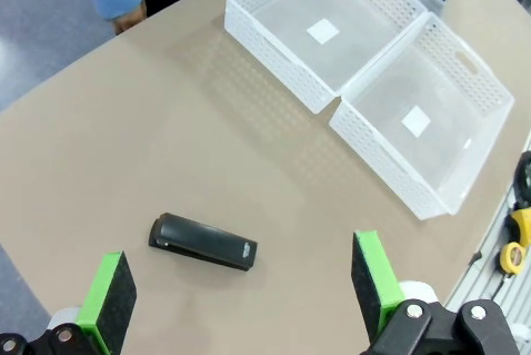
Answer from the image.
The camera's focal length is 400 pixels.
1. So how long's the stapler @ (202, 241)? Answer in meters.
0.116 meters
